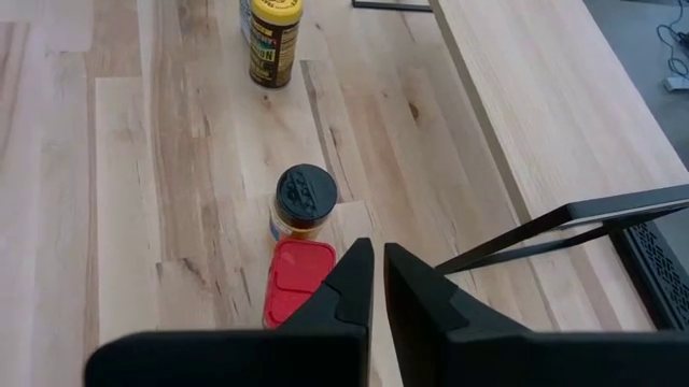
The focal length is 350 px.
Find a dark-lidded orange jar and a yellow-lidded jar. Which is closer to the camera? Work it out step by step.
Dark-lidded orange jar: at (303, 205), depth ≈ 24.9 cm
Yellow-lidded jar: at (266, 70), depth ≈ 38.8 cm
Compare the depths: 24.9 < 38.8
Closer: dark-lidded orange jar
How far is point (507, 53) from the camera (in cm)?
31.8
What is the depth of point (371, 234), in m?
0.38
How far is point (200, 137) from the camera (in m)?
0.37
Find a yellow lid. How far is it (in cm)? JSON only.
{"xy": [285, 16], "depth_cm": 32.3}
